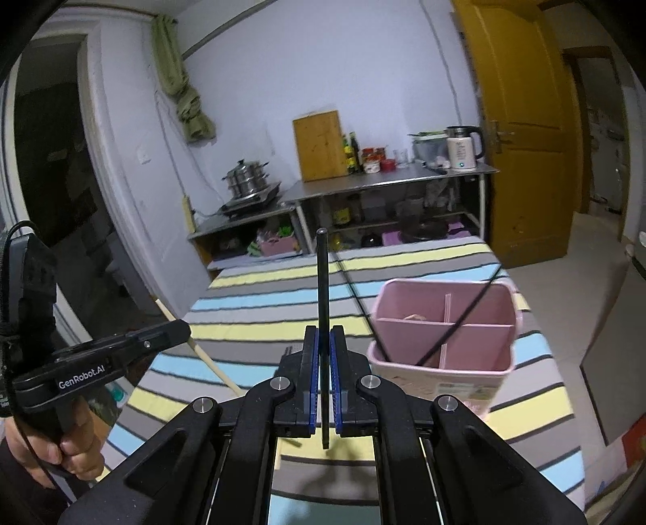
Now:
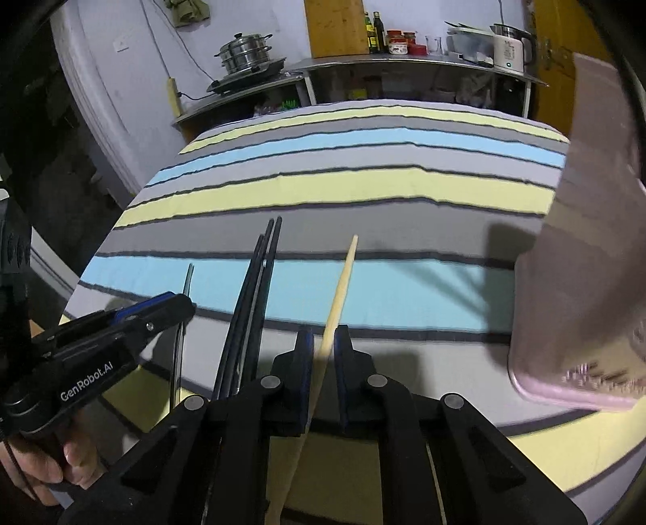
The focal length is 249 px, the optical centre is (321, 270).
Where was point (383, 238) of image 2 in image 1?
hidden
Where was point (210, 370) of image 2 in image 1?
hidden
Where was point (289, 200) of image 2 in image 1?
[289, 337]
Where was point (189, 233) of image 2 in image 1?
[237, 351]
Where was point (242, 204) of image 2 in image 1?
[265, 338]
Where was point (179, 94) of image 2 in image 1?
[192, 211]
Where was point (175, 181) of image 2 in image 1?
[216, 313]
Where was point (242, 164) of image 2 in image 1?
[261, 309]
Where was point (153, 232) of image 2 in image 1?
[211, 347]
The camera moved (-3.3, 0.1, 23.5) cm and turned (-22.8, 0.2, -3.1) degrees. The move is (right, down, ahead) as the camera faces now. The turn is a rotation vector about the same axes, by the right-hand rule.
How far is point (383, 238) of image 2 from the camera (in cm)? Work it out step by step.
Match in image 1: hidden, so can't triangulate
Depth by eye ≈ 16.1 cm
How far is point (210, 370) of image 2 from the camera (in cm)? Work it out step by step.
Match in image 1: hidden, so can't triangulate
Depth by eye ≈ 13.1 cm
